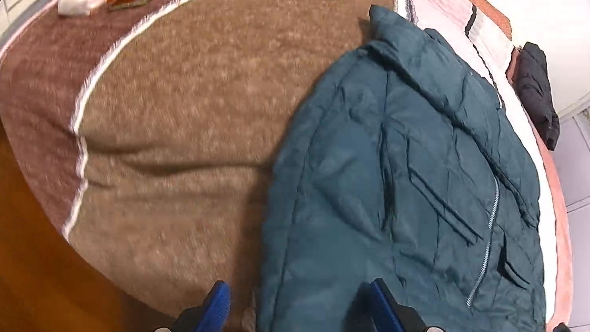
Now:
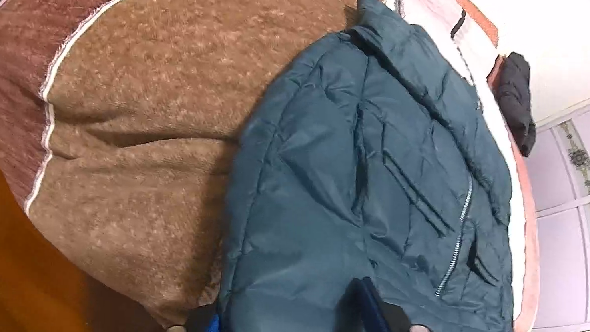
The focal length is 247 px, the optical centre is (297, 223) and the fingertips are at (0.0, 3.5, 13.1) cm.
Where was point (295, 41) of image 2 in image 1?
[315, 63]
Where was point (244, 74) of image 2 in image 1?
[270, 101]
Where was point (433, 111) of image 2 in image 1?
[455, 119]
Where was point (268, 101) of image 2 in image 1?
[295, 130]
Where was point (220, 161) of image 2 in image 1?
[256, 189]
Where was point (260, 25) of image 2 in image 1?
[278, 48]
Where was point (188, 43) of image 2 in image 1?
[212, 74]
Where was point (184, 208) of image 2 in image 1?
[225, 236]
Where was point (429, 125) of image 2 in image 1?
[451, 134]
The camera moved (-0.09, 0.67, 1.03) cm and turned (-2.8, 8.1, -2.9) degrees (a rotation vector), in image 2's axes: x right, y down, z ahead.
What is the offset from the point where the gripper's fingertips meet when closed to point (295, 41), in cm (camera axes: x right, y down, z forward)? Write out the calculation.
In image 1: (315, 63)
Lens distortion: too large to triangulate
Depth ≈ 20.7 cm
Right of the camera ≈ -0.1 cm
Down from the camera ≈ -19.0 cm
From the fingertips = (right, down, depth) - fingertips = (-0.1, -19.0, 20.7) - (0.0, 3.5, 13.1) = (-0.1, -22.5, 7.6) cm
Is that point where the fingertips would close? no
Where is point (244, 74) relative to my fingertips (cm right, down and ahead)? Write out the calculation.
In image 1: (270, 101)
Lens distortion: too large to triangulate
Depth ≈ 17.3 cm
Right of the camera ≈ -4.3 cm
Down from the camera ≈ -12.3 cm
From the fingertips = (right, down, depth) - fingertips = (-4.3, -12.3, 17.3) - (0.0, 3.5, 13.1) = (-4.3, -15.8, 4.2) cm
Is that point where the fingertips would close? no
